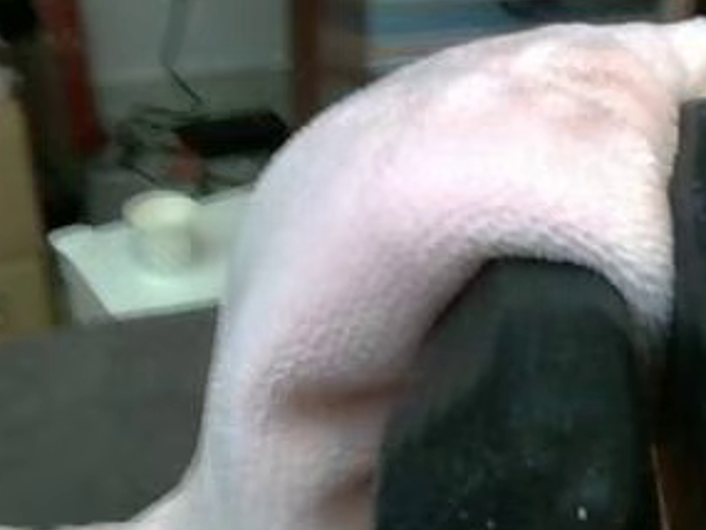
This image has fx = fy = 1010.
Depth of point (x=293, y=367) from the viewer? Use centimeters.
Around 7.4 cm.

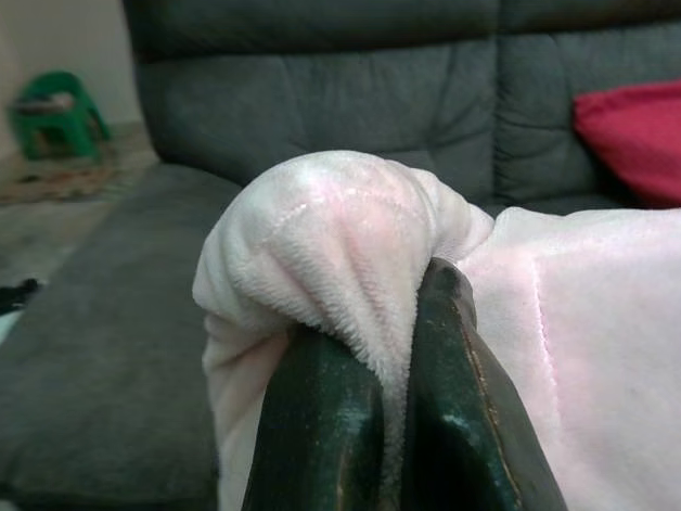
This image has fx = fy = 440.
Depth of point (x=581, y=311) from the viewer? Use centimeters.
Around 10.4 cm.

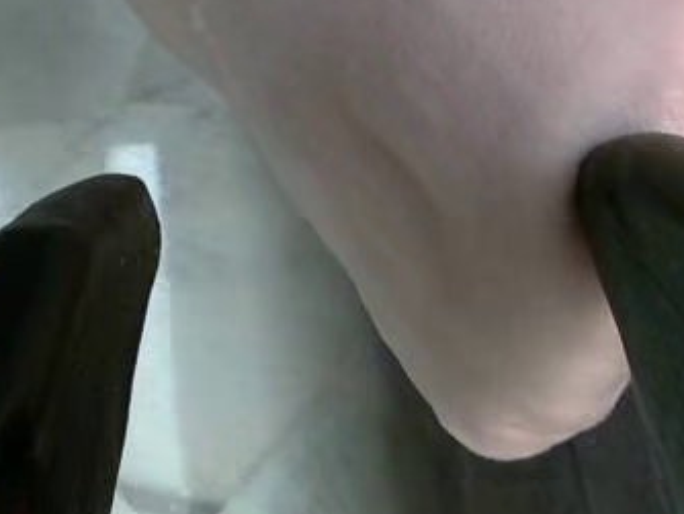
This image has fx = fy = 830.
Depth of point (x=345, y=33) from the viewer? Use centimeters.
Around 10.2 cm.

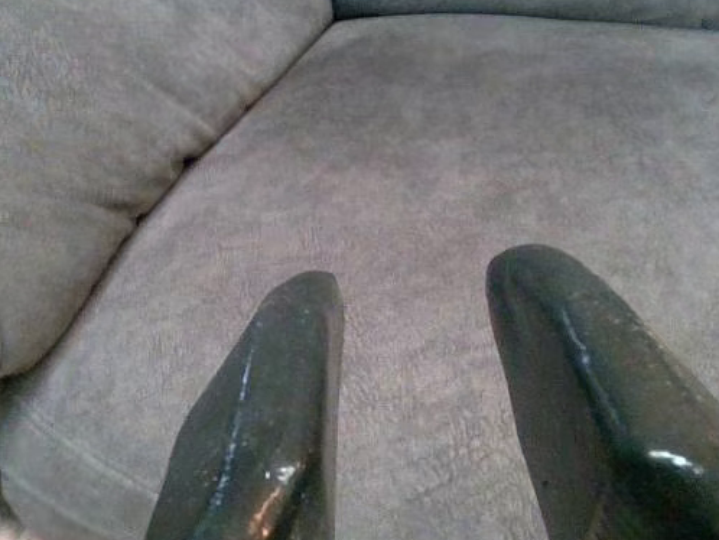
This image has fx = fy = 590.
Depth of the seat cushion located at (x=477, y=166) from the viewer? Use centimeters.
Around 32.3 cm.

